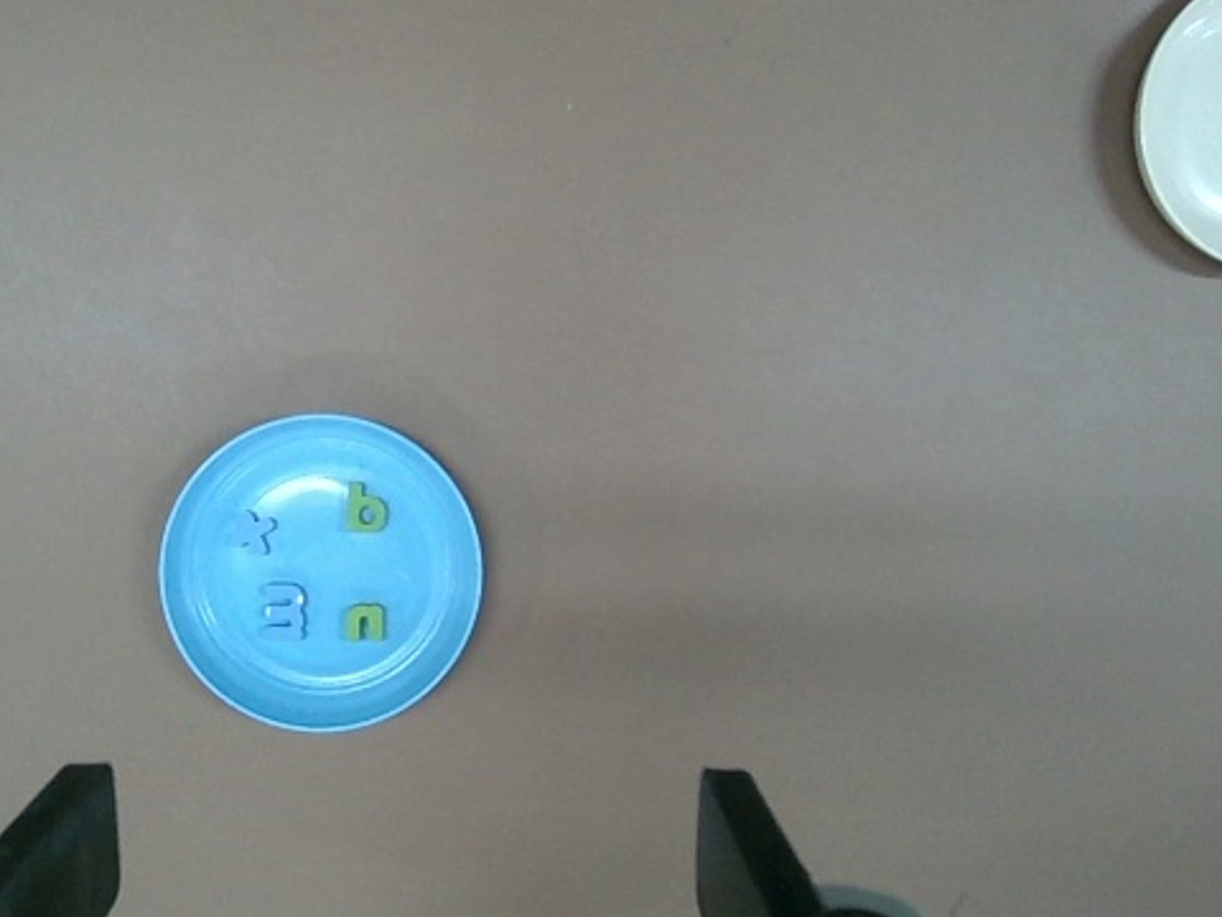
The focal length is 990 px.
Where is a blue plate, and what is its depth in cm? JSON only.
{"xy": [319, 469], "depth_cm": 62.8}
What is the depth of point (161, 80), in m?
0.615
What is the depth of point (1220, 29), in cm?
63.7
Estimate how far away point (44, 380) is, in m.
0.621
